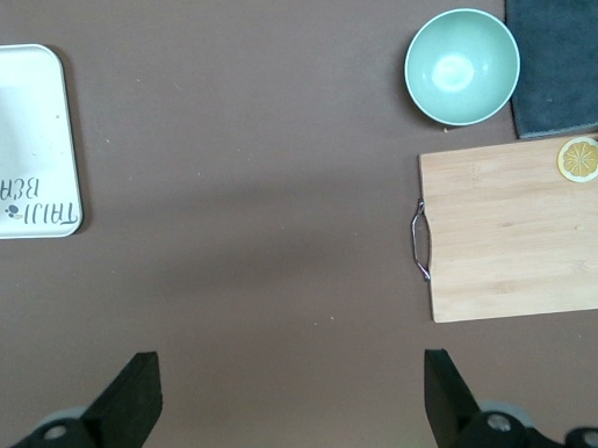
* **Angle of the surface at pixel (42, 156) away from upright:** 90°
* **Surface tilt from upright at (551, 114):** 85°
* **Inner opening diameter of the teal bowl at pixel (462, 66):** 12.4 centimetres
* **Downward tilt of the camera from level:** 75°
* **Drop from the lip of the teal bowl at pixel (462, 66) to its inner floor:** 4.1 centimetres
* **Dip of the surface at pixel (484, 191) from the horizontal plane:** 0°
